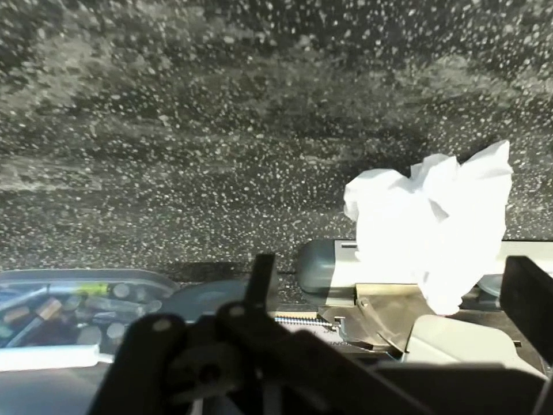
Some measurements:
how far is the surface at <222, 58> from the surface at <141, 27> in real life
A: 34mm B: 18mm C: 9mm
A: 34mm

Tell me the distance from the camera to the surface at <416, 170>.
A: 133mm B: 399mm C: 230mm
C: 230mm

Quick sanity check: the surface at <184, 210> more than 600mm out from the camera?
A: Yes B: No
B: No

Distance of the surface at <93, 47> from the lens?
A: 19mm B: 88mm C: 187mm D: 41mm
C: 187mm

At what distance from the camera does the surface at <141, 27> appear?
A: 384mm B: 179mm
B: 179mm

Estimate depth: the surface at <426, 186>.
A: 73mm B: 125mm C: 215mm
C: 215mm

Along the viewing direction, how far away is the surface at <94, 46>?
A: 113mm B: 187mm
B: 187mm

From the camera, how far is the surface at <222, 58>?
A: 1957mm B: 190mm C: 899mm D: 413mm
B: 190mm

